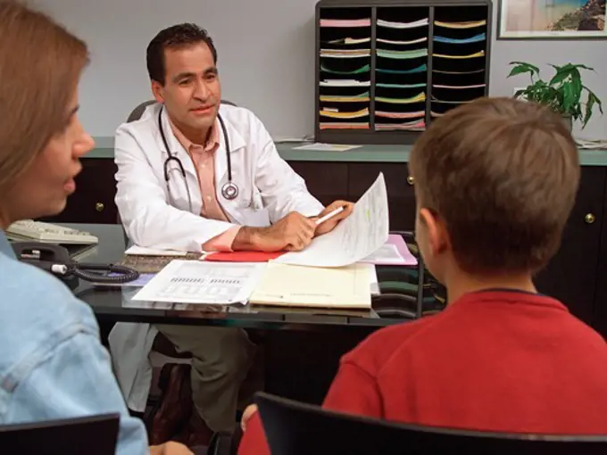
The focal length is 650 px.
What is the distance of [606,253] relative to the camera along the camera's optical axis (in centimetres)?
263

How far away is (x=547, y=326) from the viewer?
2.26 ft

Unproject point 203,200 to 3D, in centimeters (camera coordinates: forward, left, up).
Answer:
(195, 30, 8)

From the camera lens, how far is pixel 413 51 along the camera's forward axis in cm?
274

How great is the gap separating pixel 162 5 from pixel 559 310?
273cm

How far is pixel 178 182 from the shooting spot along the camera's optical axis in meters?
1.90

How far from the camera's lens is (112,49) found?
310 centimetres

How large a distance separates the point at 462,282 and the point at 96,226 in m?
1.22

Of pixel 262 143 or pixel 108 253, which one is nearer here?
pixel 108 253

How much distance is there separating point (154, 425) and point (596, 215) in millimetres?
1855

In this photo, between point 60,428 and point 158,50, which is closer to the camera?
point 60,428

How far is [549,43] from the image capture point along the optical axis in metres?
2.90

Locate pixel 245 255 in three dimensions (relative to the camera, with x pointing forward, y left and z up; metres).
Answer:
(1.44, 0.13, -0.06)

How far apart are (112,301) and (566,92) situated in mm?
2056

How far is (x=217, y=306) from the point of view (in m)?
1.11

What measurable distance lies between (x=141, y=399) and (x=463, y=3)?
199 centimetres

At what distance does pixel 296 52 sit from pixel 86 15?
1022 mm

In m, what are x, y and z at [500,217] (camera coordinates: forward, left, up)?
(0.74, -0.22, 0.01)

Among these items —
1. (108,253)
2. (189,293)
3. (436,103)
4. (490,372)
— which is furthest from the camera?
(436,103)

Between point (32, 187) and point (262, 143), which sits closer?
point (32, 187)

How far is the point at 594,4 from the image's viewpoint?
282 cm

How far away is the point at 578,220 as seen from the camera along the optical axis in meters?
2.59

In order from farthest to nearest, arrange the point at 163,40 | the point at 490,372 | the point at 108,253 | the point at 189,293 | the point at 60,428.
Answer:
the point at 163,40 → the point at 108,253 → the point at 189,293 → the point at 490,372 → the point at 60,428
